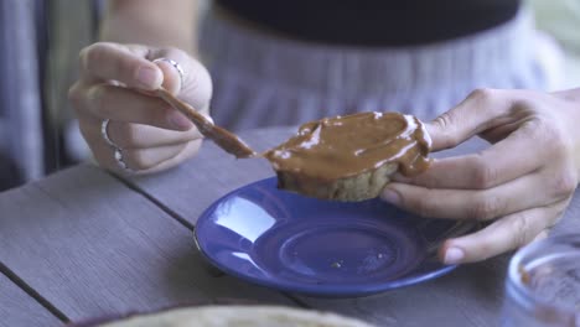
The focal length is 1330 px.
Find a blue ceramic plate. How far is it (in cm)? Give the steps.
Position in the image: (320, 243)
Edge pixels: (196, 231), (469, 231)
Span in the image = 469 - 196 = 273 px
True span: about 15.3 cm
Distance = focal length * true span / span in the image = 1330 * 15.3 / 273 = 74.5 cm
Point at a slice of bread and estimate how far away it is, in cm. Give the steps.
Position in the image: (351, 155)
Edge pixels: (274, 169), (430, 140)
Span in the image = sqrt((430 - 274)^2 + (169 - 140)^2) = 159 px
True span: about 8.5 cm
Distance = focal length * true span / span in the image = 1330 * 8.5 / 159 = 71.1 cm
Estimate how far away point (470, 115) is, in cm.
75.8
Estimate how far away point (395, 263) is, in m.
0.733
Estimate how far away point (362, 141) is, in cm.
71.9
